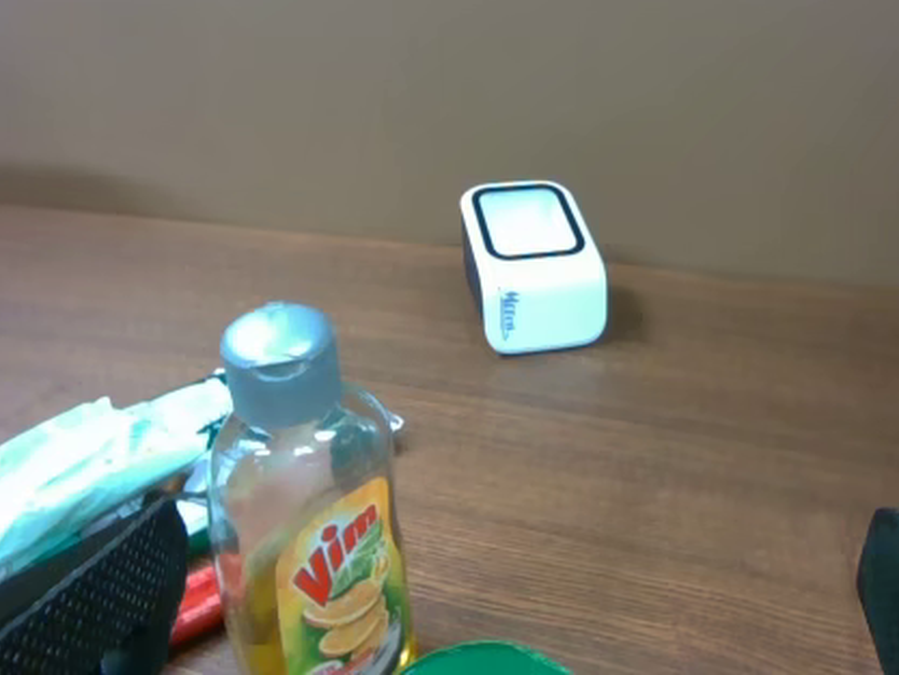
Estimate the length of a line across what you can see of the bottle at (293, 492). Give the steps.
True size: about 5.2 cm
Endpoints: (211, 502), (391, 481)
Apparent size = sqrt((391 - 211)^2 + (502 - 481)^2) = 181 px
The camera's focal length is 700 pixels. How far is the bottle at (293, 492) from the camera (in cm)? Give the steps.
Depth = focal length * true size / apparent size = 700 * 5.2 / 181 = 20.1 cm
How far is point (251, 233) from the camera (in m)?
0.703
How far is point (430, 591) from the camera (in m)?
0.312
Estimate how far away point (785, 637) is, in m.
0.292
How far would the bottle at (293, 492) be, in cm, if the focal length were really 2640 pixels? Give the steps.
Depth = focal length * true size / apparent size = 2640 * 5.2 / 181 = 75.8 cm
